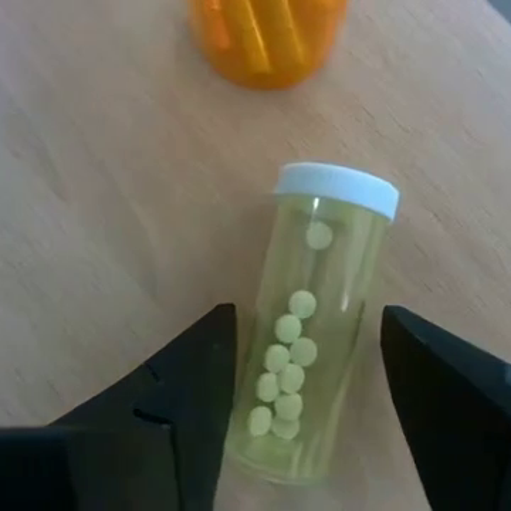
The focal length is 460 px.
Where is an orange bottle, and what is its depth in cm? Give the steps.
Location: (267, 34)
Edge pixels: (199, 45), (331, 45)
Apparent size = 331 - 199 = 132 px
Actual size ≈ 2.8 cm
Depth = focal length * actual size / apparent size = 460 * 2.8 / 132 = 9.8 cm
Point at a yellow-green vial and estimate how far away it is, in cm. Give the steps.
Location: (307, 327)
Edge pixels: (266, 479), (344, 167)
Apparent size = sqrt((344 - 266)^2 + (479 - 167)^2) = 322 px
Actual size ≈ 6.3 cm
Depth = focal length * actual size / apparent size = 460 * 6.3 / 322 = 9.0 cm
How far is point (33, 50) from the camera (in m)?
0.10
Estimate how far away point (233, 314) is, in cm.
9.8
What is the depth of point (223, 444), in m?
0.09
